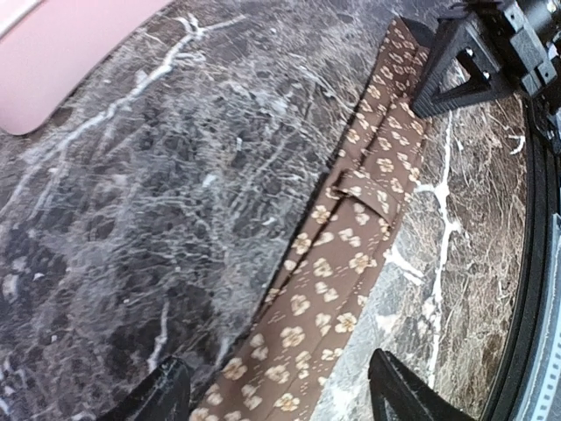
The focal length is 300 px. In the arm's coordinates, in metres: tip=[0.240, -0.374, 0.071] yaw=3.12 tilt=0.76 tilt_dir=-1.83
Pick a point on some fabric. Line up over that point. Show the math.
Fabric: at (273, 381)
Going straight down, the gripper lands at: (257, 351)
Gap right in the picture ~ 0.007 m
Gap up in the picture ~ -0.016 m
Picture right, in the arm's axes = (cos(yaw), sin(yaw)) = (cos(3.12), sin(3.12)) = (-1.000, 0.022)
Picture up, in the arm's axes = (-sin(yaw), cos(yaw)) = (-0.022, -1.000)
Move = gap right * picture right + gap up * picture up = 0.007 * (-1.000, 0.022) + (-0.016) * (-0.022, -1.000) = (-0.007, 0.016) m
Goal = tip + move = (0.240, -0.374) + (-0.007, 0.016) = (0.233, -0.358) m
Length of the move = sqrt((-0.007)**2 + 0.016**2) = 0.017 m
Lined up before moving (within 0.02 m)? 0.017 < 0.02, so yes
